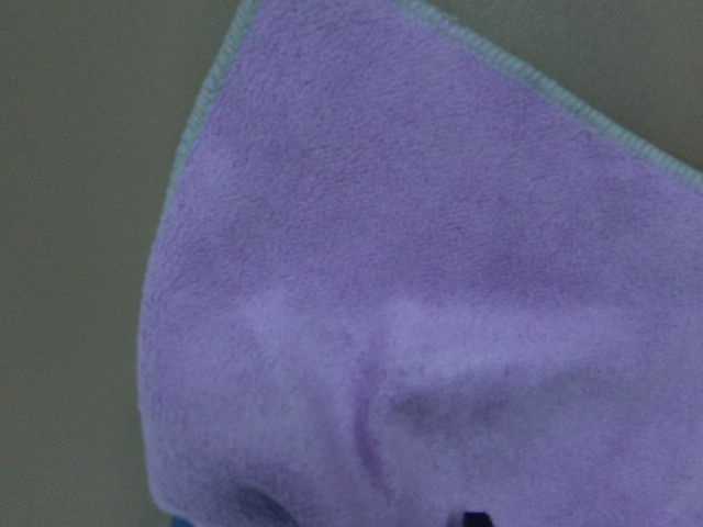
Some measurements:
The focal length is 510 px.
Query: How far is point 157,422 from where the picture was taken, in mm? Return JSON.
Result: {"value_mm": 155}
Query: What depth would a depth sensor at the camera report for point 562,65, in mm? Return JSON.
Result: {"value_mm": 155}
Query: Please report the distance between the lens and point 287,73. Measure in mm. Return JSON.
Result: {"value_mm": 157}
Query: does the camera sit more than 400 millimeters from point 525,325
Return JSON.
Result: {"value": false}
Query: How far would I have to move to get from point 42,407 to point 562,65 in a straight line, in mm? Return JSON.
Result: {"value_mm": 212}
Query: Depth-wise, which is further back, point 42,407 or point 265,324? Return JSON.
Result: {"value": "point 42,407"}
Query: Does point 341,236 fall at a range of less than 310 millimeters from the camera? Return JSON.
Result: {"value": true}
